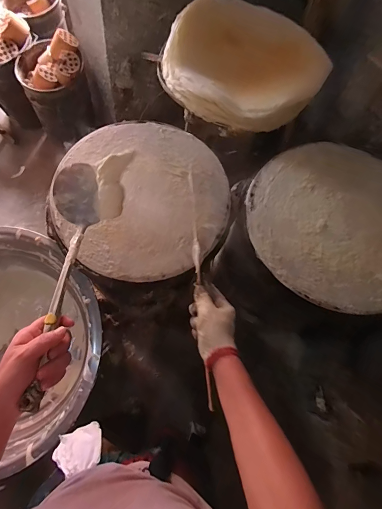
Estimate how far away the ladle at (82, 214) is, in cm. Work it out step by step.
Endpoints: (75, 163), (37, 410)
Real size ≈ 35.1 cm
Size in the image = √((75 - 37)² + (410 - 163)²) = 250 px
Focal length ≈ 320 px
Distance from the camera = focal length × real size / size in the image = 320 × 35.1 / 250 = 44.9 cm
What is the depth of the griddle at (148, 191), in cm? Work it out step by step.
Endpoints: (54, 175), (225, 175)
Real size ≈ 37.8 cm
Size in the image = 225 - 54 = 171 px
Distance from the camera = focal length × real size / size in the image = 320 × 37.8 / 171 = 70.7 cm
